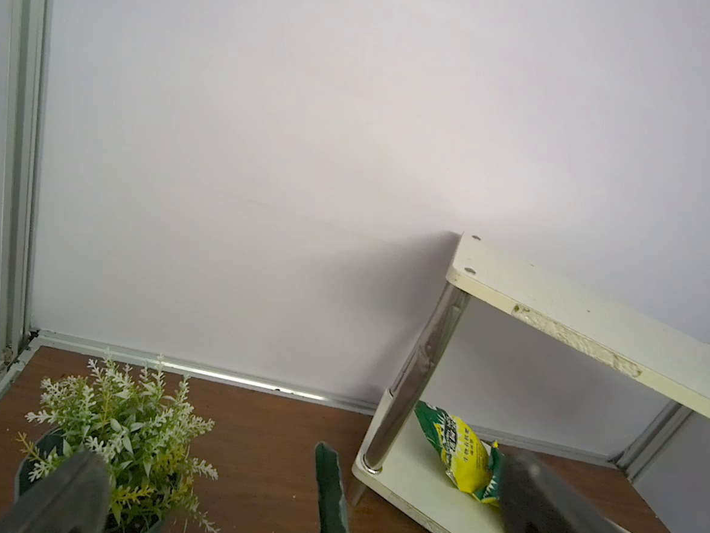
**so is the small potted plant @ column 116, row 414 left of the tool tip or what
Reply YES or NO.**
YES

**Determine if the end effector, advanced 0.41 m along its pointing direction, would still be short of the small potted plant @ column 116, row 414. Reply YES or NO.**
NO

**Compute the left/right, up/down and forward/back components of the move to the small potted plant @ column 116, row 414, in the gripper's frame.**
left: 0.153 m, down: 0.203 m and forward: 0.180 m

